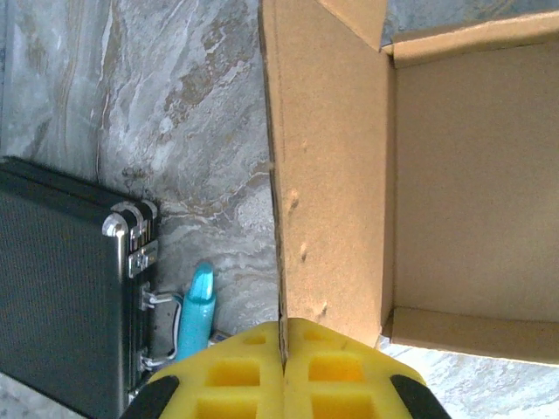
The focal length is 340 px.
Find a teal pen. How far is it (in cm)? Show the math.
Position in the image: (198, 305)
Edge pixels: (182, 310), (212, 315)
Span in the image = √((212 − 182)² + (315 − 310)²) = 30 px
Actual span ≈ 3.1 cm
Distance from the camera = focal length × actual span / span in the image = 340 × 3.1 / 30 = 35.1 cm
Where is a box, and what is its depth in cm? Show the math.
Position in the image: (416, 146)
Edge pixels: (410, 34), (410, 344)
Span in the image = 344 − 34 = 310 px
Actual span ≈ 20.8 cm
Distance from the camera = focal length × actual span / span in the image = 340 × 20.8 / 310 = 22.8 cm
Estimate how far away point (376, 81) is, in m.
0.195
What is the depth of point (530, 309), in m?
0.242
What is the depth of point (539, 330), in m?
0.235
